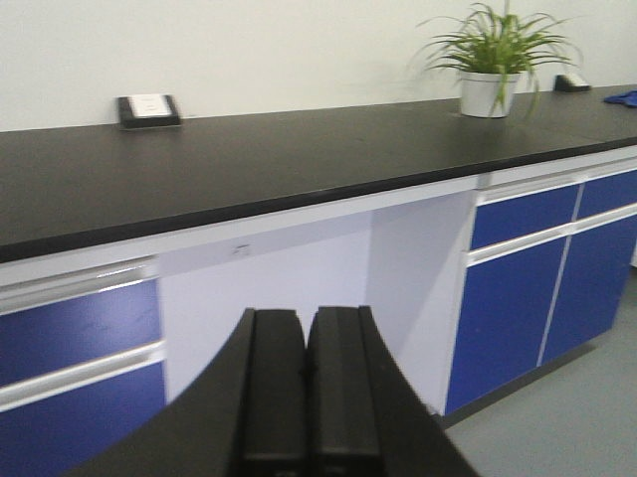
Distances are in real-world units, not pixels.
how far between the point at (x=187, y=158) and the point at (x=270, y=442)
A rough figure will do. 93 centimetres
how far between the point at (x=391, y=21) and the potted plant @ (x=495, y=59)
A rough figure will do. 38 centimetres
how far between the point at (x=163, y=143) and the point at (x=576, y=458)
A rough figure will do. 123 centimetres
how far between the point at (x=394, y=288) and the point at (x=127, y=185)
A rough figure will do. 79 centimetres
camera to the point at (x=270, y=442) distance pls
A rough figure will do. 8 centimetres
